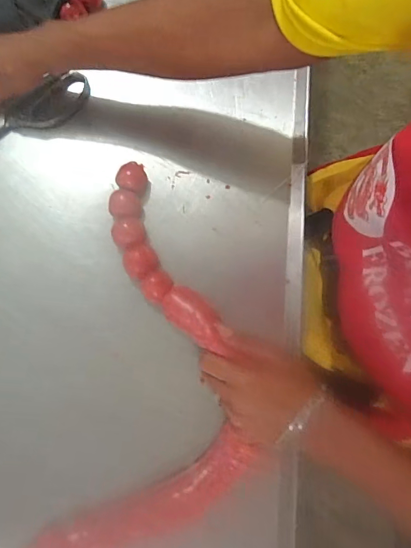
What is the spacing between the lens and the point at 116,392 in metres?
0.460

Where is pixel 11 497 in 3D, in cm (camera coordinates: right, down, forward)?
(-19.9, 21.7, 44.0)

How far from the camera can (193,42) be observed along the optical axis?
12.18 inches

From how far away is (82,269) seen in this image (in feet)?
1.516

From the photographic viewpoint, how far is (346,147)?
4.362 feet

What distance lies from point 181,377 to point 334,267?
0.652 feet

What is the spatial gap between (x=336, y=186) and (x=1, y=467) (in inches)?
18.77

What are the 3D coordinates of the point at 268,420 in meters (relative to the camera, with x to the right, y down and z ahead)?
(0.054, 0.127, 0.418)

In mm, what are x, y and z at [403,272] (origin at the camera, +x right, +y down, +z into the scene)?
(130, -6, 294)

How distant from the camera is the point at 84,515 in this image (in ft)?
1.460

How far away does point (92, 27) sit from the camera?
0.338 meters

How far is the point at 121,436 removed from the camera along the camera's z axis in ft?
1.493

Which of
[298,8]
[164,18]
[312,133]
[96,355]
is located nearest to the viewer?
[298,8]

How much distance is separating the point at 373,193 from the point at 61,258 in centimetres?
33.2

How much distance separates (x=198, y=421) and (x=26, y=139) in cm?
36.9

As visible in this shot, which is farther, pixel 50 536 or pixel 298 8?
pixel 50 536

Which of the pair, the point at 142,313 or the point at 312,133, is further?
the point at 312,133

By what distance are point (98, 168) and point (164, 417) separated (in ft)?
0.923

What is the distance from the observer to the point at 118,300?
469mm

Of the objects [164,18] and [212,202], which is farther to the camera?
[212,202]

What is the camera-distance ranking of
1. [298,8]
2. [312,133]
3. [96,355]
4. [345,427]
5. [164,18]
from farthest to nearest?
1. [312,133]
2. [96,355]
3. [345,427]
4. [164,18]
5. [298,8]

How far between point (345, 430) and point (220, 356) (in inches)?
4.84

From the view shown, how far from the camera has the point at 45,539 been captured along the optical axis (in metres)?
0.439
